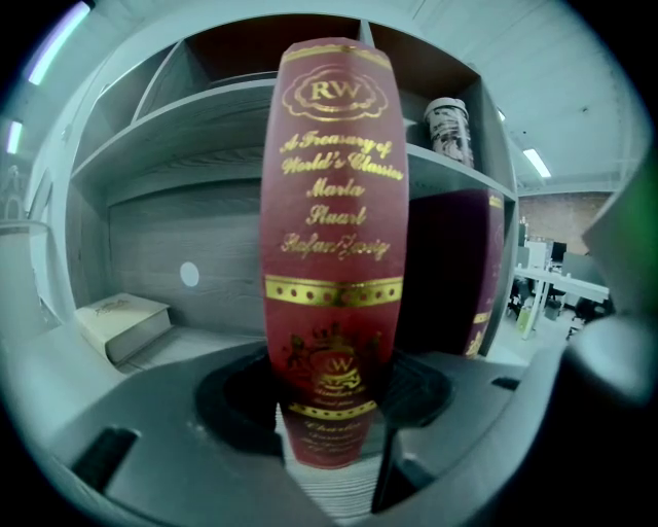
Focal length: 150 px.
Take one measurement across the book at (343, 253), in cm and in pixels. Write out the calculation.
Real size ≈ 5.4 cm
Endpoints: (261, 251), (403, 255)
Size in pixels = √((403 − 261)² + (255 − 251)²) = 142 px
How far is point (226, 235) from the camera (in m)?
0.240
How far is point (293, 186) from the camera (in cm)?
4.9
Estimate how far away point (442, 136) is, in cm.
18.3
